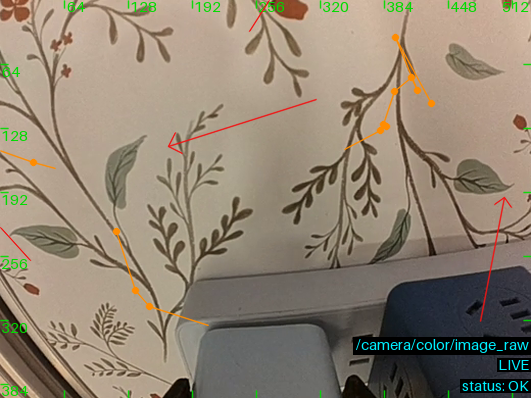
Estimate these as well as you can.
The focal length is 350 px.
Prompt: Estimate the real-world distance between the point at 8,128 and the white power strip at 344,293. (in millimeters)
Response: The estimated distance from the white power strip at 344,293 to the point at 8,128 is 137 millimetres.

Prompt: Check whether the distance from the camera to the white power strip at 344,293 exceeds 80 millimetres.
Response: yes

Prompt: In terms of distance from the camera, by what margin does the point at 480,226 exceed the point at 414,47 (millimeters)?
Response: Taking the point at 414,47 as the reference, the point at 480,226 is farther away by 27 millimetres.

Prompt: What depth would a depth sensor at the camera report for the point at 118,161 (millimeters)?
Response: Seen from the camera, the point at 118,161 lies at a depth of 113 millimetres.

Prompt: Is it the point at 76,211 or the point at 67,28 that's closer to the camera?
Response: In this photo, of the point at 76,211 and the point at 67,28, the one closer to the camera is the point at 67,28.

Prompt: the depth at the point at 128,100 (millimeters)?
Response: Relative to the camera, the point at 128,100 sits at a depth of 105 millimetres.

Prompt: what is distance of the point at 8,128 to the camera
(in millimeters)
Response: From the lens, the point at 8,128 is about 105 millimetres away.

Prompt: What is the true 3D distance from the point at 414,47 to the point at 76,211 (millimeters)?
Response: The real-world distance between the point at 414,47 and the point at 76,211 is approximately 134 millimetres.

